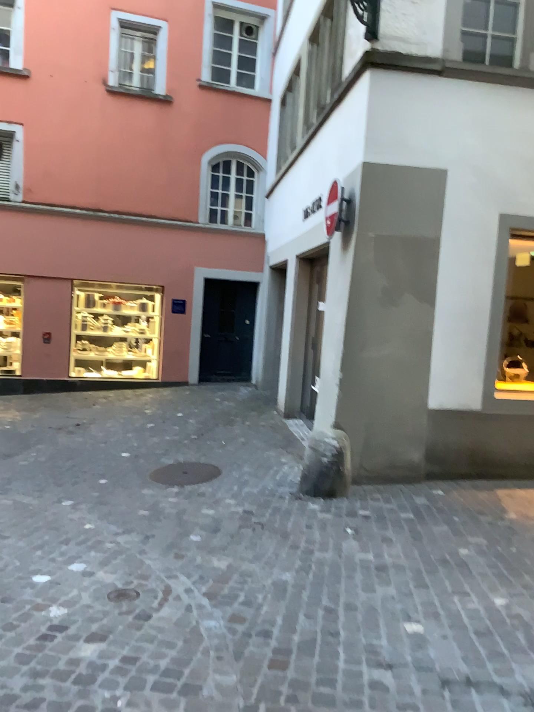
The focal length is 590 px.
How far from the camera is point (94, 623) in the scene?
277cm

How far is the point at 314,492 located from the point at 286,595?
178cm

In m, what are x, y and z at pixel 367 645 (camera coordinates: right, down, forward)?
(0.46, 1.34, 2.68)

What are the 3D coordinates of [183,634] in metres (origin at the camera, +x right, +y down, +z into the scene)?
(-0.38, 1.31, 2.72)

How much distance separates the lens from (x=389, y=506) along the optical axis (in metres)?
4.72

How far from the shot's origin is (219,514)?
175 inches

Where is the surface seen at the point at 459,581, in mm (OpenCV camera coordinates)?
(1091, 1318, 3359)

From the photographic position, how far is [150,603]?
2998mm

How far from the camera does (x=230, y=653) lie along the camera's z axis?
2590 millimetres

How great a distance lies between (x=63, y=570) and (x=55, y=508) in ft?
3.89

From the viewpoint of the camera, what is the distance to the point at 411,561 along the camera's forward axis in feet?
11.9

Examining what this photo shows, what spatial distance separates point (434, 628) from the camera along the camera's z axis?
2.84 m

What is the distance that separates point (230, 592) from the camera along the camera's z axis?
3.17 meters

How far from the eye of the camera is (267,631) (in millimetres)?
2789
